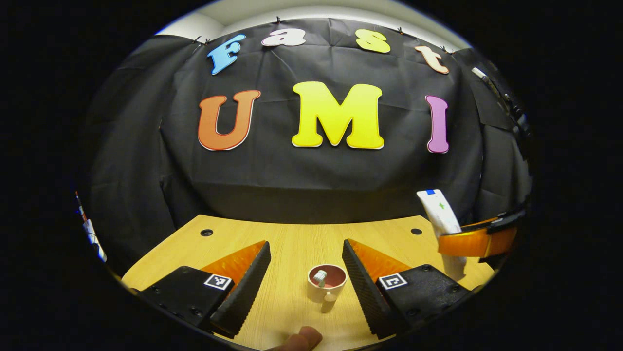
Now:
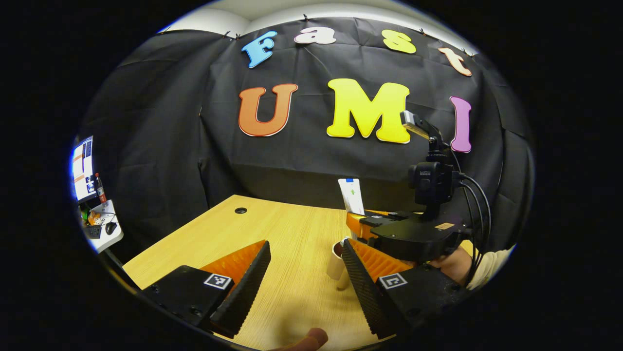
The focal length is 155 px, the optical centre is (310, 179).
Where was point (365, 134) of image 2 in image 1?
[334, 142]
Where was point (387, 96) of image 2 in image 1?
[357, 99]
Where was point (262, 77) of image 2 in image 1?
[224, 84]
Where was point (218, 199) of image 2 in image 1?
[184, 219]
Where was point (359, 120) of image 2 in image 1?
[327, 126]
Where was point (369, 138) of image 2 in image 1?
[339, 146]
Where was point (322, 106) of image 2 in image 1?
[287, 112]
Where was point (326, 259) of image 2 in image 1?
[305, 285]
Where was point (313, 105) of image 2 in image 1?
[277, 112]
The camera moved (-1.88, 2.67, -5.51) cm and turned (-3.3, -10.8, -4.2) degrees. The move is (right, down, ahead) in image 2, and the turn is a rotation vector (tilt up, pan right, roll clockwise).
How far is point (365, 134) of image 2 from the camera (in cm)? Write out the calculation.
In image 1: (334, 142)
Lens distortion: too large to triangulate
Depth by eye ≈ 53.5 cm
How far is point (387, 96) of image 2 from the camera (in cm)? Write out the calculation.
In image 1: (357, 99)
Lens distortion: too large to triangulate
Depth by eye ≈ 47.7 cm
